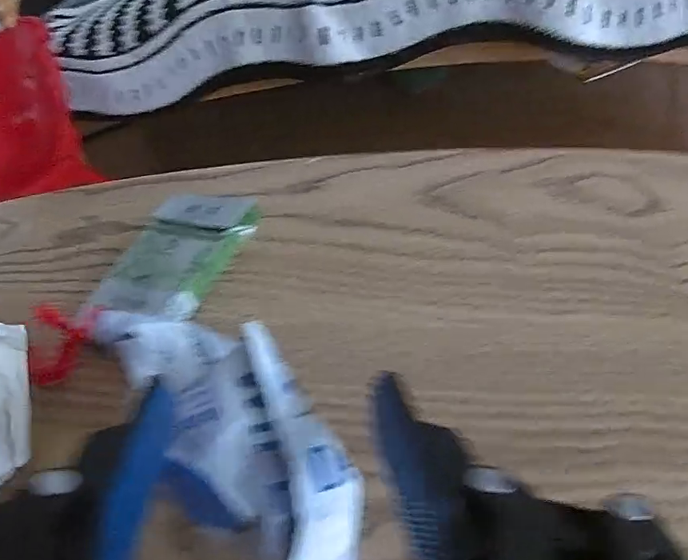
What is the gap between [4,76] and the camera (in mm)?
750

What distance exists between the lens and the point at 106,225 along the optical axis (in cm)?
28.1

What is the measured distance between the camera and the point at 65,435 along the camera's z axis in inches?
6.97

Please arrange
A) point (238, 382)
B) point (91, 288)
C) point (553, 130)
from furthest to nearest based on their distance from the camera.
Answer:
1. point (553, 130)
2. point (91, 288)
3. point (238, 382)

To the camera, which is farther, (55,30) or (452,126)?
(452,126)

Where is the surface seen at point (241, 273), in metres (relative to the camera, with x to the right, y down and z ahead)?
(-0.047, -0.003, 0.223)

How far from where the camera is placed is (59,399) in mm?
191

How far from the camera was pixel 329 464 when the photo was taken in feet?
0.352

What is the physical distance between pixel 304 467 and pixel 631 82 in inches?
55.26

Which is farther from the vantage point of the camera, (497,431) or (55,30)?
(55,30)

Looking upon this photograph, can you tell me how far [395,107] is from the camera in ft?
3.887

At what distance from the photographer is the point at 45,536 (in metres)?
0.057

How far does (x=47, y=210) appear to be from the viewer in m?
0.318

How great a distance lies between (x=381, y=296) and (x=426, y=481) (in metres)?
0.115

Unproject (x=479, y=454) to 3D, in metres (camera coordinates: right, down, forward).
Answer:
(0.044, 0.054, 0.143)

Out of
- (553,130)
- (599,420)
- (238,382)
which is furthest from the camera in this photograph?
(553,130)

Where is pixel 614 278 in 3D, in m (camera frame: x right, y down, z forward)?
(0.108, 0.000, 0.174)

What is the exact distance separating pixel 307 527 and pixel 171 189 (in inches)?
9.51

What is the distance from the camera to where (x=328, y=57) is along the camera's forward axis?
693mm

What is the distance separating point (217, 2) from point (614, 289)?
748mm

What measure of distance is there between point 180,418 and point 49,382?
131 mm

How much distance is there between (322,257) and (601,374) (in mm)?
127

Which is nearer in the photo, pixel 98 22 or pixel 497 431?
pixel 497 431
